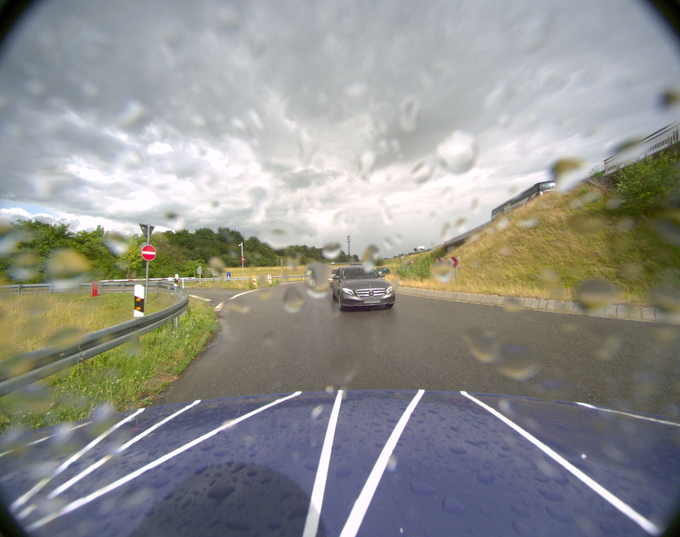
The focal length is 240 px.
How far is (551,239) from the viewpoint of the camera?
39.8 ft

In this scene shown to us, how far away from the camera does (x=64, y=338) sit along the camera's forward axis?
632cm

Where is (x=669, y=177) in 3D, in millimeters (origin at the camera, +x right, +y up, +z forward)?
(12917, 3663, 9398)

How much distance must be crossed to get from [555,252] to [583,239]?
1206 millimetres

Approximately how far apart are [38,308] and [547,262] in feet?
74.2

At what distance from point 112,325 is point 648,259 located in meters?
19.2

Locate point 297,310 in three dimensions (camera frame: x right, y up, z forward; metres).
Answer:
(-1.64, -1.46, 8.97)

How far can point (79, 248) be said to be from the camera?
108ft

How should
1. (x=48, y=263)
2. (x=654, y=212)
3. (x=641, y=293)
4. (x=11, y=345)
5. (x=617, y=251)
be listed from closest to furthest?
(x=11, y=345) < (x=641, y=293) < (x=617, y=251) < (x=654, y=212) < (x=48, y=263)

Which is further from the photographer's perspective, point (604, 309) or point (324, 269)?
point (324, 269)

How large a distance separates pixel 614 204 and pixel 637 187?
45.4 inches

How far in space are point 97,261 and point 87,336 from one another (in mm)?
36625

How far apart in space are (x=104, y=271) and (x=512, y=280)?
45.4 m

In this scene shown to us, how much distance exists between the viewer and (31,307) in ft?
38.4

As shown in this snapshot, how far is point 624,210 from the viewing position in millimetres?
10700

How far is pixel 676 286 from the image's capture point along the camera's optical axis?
24.7ft

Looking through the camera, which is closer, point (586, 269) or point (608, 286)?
point (608, 286)

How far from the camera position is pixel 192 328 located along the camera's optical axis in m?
5.79

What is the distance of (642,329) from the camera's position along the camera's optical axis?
516 cm

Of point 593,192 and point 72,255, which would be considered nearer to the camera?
point 593,192

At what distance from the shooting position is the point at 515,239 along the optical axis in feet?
45.3

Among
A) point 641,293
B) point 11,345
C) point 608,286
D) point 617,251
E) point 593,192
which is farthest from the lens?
point 593,192

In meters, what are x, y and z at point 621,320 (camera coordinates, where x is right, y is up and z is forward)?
(6.50, -1.15, 5.55)
